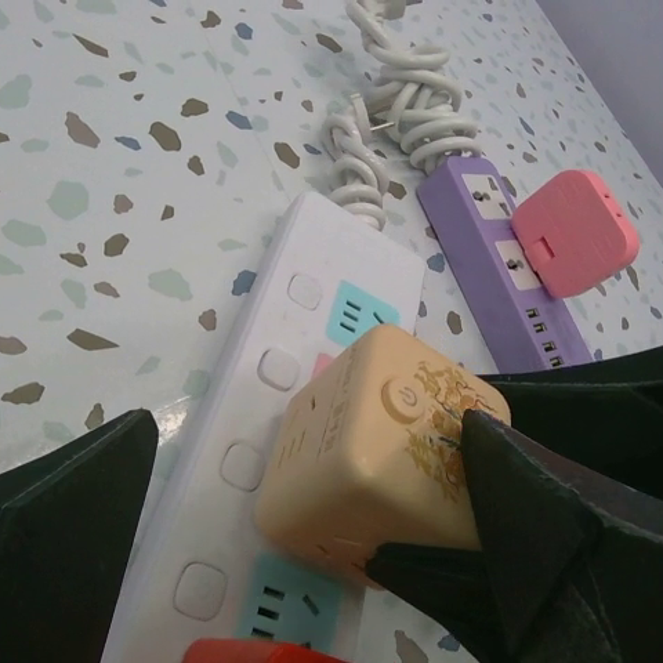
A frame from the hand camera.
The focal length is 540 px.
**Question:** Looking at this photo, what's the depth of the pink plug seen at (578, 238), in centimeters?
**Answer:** 30.2 centimeters.

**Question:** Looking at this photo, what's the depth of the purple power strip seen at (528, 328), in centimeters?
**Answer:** 30.7 centimeters.

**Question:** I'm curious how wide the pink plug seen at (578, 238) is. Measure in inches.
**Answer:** 2.2 inches.

